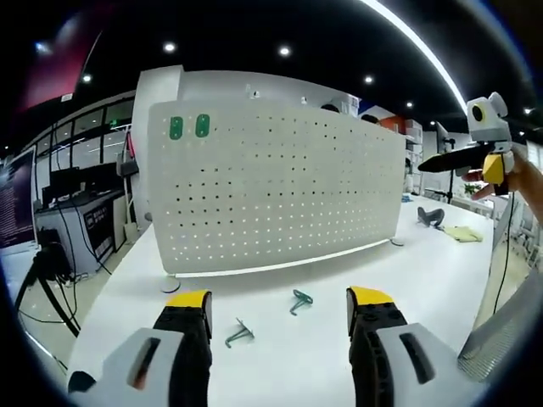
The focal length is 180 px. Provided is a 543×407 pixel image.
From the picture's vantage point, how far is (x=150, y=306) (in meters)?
0.237

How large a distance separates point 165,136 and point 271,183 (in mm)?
231

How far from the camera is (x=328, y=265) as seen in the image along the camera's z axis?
421 millimetres

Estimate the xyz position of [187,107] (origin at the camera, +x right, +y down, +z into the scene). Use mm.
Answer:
(-166, -187, 266)

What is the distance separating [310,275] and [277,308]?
126 mm

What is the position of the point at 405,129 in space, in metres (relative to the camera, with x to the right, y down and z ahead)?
(3.578, -2.152, 3.628)

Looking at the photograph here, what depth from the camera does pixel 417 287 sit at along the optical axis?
283mm

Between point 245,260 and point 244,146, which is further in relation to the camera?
point 245,260

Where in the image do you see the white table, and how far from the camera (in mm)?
(407, 280), 319 mm

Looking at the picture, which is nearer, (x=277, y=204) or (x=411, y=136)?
(x=277, y=204)

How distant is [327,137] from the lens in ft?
1.213

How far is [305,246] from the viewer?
1.386 feet

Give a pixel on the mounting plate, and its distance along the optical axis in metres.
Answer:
[280,191], 0.367 metres

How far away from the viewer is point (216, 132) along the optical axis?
29.9 cm

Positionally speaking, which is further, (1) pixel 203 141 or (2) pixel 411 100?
(2) pixel 411 100

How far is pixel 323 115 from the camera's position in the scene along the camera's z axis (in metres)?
0.353

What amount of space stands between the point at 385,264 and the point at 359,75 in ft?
11.490

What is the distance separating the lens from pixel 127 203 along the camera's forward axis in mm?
1840

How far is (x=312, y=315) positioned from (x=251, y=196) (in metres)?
0.252
